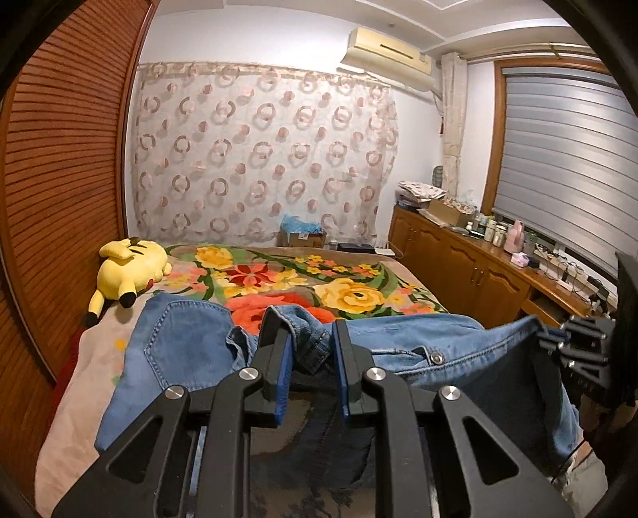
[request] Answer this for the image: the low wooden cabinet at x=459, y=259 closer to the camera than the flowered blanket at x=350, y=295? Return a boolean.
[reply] false
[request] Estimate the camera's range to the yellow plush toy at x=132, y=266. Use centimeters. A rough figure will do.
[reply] 68 cm
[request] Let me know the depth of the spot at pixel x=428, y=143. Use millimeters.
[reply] 1989 mm
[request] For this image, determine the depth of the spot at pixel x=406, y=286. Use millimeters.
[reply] 1211 mm
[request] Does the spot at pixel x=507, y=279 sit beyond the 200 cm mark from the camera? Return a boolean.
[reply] false
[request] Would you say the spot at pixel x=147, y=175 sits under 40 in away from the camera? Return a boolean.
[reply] false
